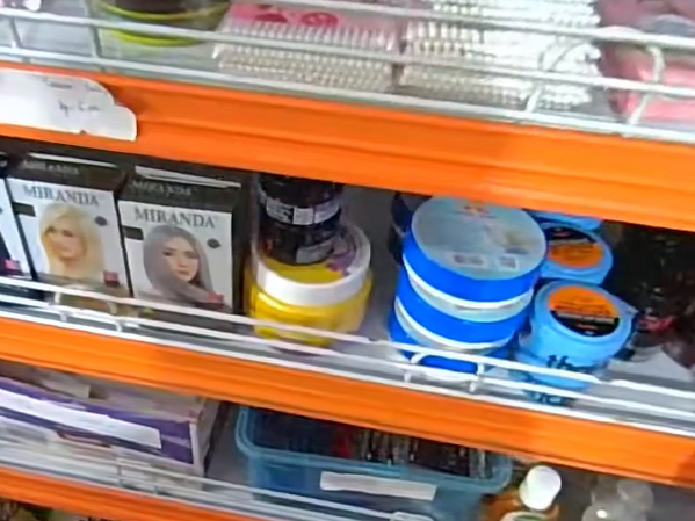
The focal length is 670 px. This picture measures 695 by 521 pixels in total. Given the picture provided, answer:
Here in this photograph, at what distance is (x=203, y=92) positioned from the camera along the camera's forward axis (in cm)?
32.3

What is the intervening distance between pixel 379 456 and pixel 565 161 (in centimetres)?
28.3

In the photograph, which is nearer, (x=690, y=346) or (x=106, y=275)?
(x=106, y=275)

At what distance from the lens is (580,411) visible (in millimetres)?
447

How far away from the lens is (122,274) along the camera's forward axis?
423 millimetres

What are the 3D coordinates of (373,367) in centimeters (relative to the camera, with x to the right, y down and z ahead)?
(1.4, 7.3, 44.5)

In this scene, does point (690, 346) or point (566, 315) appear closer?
point (566, 315)

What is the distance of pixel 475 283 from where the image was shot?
0.40 metres

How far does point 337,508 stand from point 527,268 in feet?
0.95

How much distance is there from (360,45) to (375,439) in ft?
1.09

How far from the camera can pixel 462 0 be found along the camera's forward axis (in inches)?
11.59

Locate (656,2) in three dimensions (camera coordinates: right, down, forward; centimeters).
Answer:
(14.3, -12.0, 36.1)

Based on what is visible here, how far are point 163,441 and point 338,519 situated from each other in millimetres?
167

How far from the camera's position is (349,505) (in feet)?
1.83

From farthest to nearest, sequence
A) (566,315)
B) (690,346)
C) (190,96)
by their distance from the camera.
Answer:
(690,346)
(566,315)
(190,96)

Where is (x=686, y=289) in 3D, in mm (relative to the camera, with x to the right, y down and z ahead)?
(216, 23, 480)

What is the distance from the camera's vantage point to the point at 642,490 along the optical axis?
1.659ft

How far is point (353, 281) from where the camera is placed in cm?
42.8

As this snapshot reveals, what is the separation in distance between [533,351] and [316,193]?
165mm

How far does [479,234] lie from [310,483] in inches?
10.87

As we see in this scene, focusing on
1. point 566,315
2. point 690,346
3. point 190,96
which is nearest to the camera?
point 190,96

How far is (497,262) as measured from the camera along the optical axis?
1.268ft
